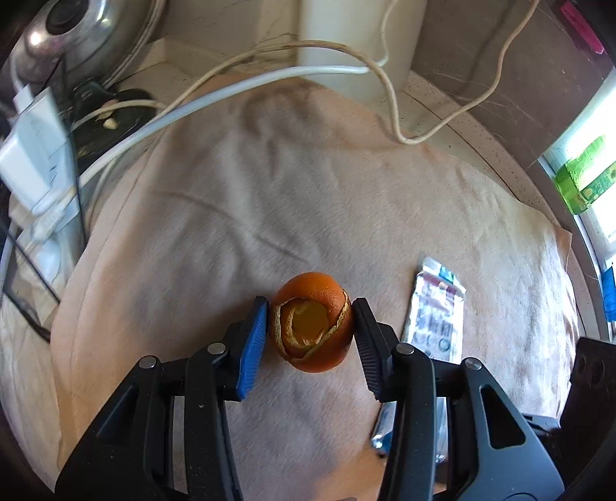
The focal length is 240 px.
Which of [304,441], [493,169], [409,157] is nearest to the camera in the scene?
[304,441]

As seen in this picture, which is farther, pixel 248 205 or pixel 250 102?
pixel 250 102

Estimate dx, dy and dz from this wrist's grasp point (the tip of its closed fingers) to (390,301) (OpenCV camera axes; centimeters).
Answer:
(5.7, 0.5, 2.4)

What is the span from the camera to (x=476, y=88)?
25.9cm

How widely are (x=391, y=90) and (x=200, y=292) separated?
0.199 m

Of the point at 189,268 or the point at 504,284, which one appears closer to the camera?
the point at 189,268

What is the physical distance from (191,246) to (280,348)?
84 mm

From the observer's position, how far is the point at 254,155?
6.90 inches

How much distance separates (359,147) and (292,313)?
171 mm

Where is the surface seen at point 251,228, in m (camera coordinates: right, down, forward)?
(-0.037, -0.010, 0.151)

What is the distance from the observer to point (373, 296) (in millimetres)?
153

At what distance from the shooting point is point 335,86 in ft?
0.650

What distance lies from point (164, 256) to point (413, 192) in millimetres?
211

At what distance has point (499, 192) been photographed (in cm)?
24.8

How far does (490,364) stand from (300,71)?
272 millimetres

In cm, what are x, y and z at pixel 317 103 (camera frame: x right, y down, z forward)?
(0.7, -12.7, 18.9)

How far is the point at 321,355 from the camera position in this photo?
3.71 inches

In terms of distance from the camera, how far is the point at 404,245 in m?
0.177

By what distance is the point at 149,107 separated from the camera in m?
0.177

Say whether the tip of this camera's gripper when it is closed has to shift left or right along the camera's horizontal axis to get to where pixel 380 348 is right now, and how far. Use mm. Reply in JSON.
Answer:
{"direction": "right", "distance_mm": 25}

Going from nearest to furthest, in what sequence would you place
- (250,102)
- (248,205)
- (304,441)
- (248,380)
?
(248,380) < (304,441) < (248,205) < (250,102)

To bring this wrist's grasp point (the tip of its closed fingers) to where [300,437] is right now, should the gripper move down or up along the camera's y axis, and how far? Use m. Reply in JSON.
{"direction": "down", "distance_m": 0.077}

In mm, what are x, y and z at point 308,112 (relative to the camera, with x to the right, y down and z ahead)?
(0, -118, 192)

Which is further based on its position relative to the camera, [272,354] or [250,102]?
[250,102]

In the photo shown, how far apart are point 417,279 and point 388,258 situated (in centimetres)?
2.9

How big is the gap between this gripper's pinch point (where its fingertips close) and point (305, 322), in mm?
27

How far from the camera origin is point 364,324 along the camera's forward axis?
0.092m
